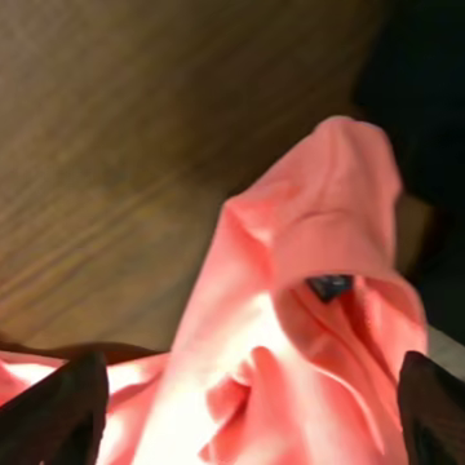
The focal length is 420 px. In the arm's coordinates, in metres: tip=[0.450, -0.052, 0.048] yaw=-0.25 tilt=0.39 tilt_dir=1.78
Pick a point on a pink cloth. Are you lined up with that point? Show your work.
Pink cloth: pixel (268, 392)
Where the gripper would land: (277, 327)
Gap right in the picture ≈ -0.003 m
Gap up in the picture ≈ -0.022 m
Picture right, in the arm's axes = (cos(yaw), sin(yaw)) = (cos(-0.25), sin(-0.25)) = (0.969, -0.247)
Picture up, in the arm's axes = (-sin(yaw), cos(yaw)) = (0.247, 0.969)
Move = gap right * picture right + gap up * picture up = -0.003 * (0.969, -0.247) + (-0.022) * (0.247, 0.969) = (-0.008, -0.021) m
Target = tip + move = (0.450, -0.052) + (-0.008, -0.021) = (0.442, -0.073) m
Length of the move = sqrt((-0.008)^2 + (-0.021)^2) = 0.022 m
Lined up (within 0.02 m)? 0.022 >= 0.02, so no
